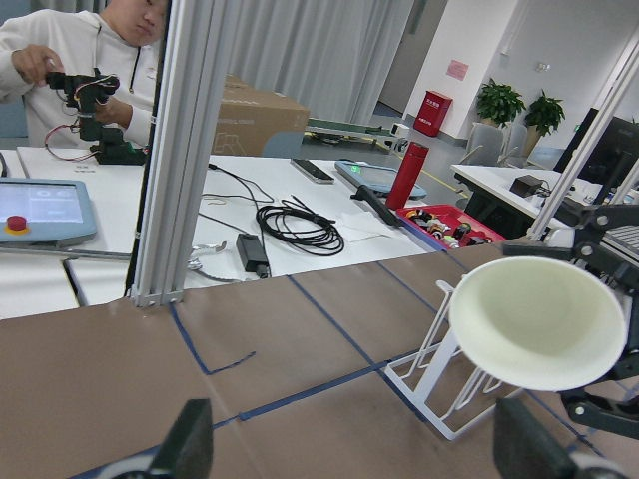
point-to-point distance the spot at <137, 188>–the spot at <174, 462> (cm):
107.5
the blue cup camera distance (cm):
not in view
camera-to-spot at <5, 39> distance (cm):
127.1
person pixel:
<60, 49>
